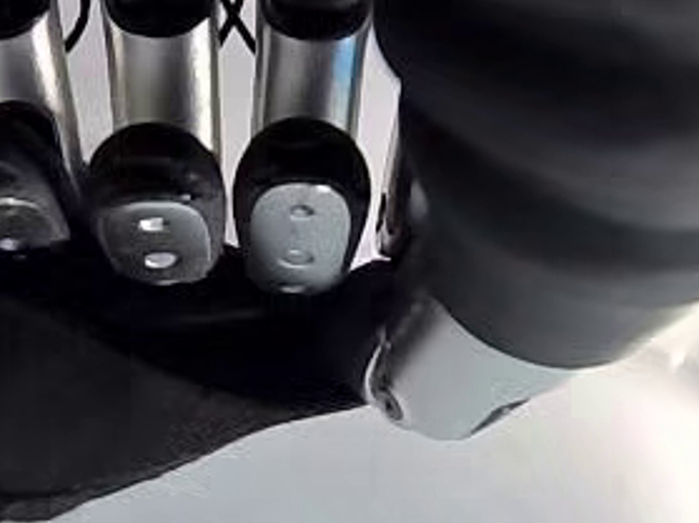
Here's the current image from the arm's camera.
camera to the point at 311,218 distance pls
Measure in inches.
3.7 in
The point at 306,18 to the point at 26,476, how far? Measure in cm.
7.7 cm
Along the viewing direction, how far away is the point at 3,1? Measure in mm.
95 mm
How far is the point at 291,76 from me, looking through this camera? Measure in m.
0.102 m
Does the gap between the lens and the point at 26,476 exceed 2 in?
Yes
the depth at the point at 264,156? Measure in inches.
3.7 in
